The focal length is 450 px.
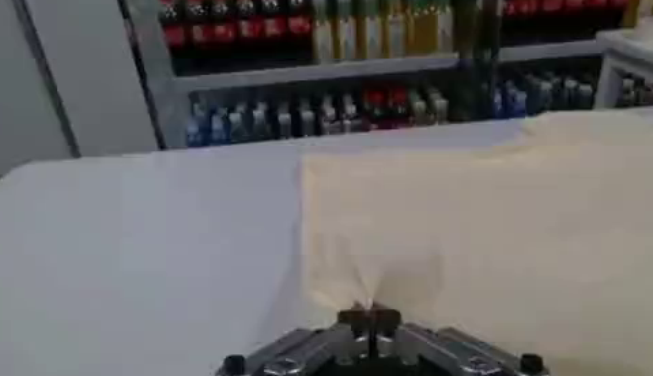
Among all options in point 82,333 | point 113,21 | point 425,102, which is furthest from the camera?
point 113,21

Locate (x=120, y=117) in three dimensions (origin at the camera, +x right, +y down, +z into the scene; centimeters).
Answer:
(-88.3, -29.9, 196.5)

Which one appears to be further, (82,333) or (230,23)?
(230,23)

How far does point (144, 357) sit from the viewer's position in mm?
320

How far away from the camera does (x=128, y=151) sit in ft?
6.67

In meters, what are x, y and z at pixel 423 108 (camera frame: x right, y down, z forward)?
(0.309, -0.251, 1.425)

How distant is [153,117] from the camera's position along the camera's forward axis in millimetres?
1298

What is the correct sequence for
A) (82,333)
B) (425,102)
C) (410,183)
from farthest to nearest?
(425,102) → (410,183) → (82,333)

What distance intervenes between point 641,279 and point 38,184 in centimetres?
67.6

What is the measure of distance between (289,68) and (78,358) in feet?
3.62

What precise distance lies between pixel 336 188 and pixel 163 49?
1.05m

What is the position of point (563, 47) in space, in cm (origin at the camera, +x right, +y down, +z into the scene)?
(71.0, -42.1, 133.0)

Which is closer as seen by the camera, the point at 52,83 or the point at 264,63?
the point at 264,63

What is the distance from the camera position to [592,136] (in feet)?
1.93

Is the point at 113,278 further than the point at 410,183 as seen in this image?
No

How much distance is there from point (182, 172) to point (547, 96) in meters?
1.23

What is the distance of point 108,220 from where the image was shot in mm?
502

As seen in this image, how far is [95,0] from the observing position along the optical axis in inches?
69.45

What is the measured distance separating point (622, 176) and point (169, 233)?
49.6cm

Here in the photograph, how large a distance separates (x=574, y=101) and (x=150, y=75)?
129.6cm

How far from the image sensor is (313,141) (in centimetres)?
65.8

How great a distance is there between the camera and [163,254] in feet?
1.43

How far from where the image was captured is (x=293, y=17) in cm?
131.0
